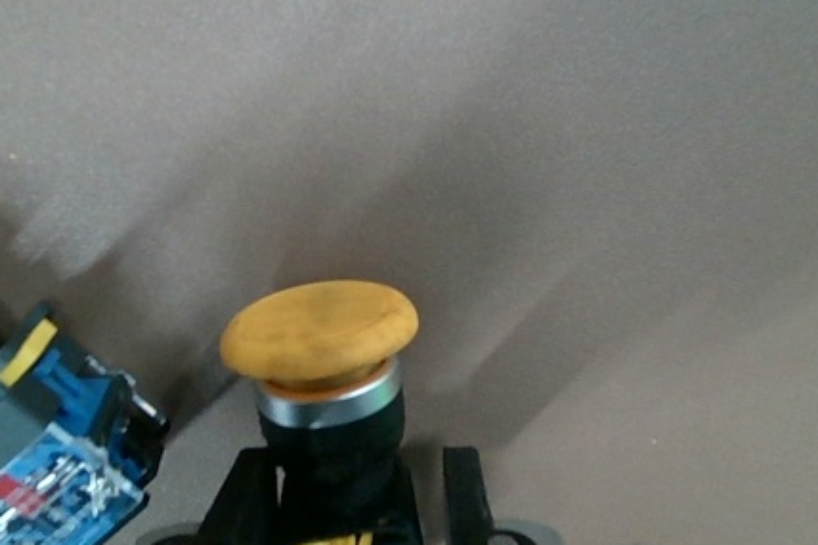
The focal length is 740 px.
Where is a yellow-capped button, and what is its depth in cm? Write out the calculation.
Position in the image: (312, 337)
Endpoints: (220, 347), (417, 322)
Apparent span = sqrt((417 - 220)^2 + (347 - 322)^2) = 199 px
True span: about 3.8 cm
Depth = focal length * true span / apparent span = 740 * 3.8 / 199 = 14.1 cm
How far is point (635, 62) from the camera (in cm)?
15.8
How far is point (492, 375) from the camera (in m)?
0.172
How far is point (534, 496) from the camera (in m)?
0.181
